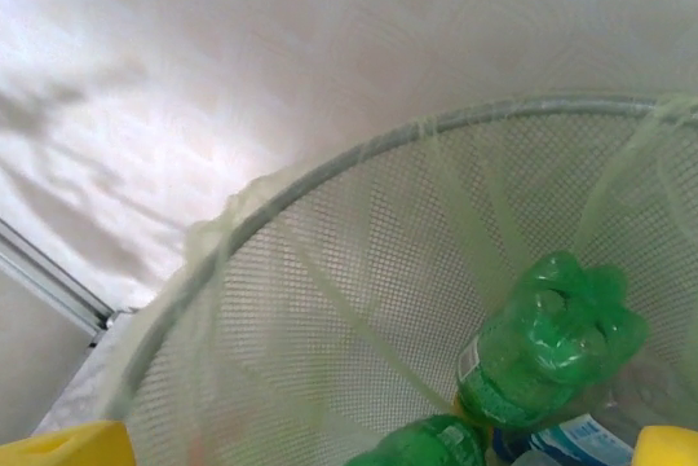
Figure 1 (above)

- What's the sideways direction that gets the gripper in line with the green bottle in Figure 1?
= right
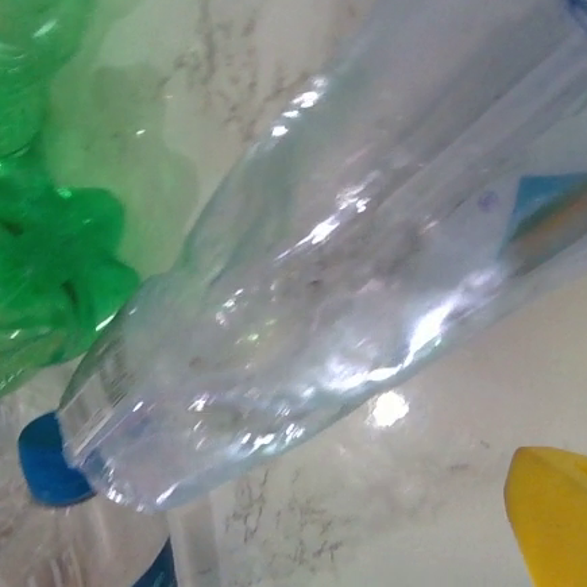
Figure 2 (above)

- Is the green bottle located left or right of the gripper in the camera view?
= left
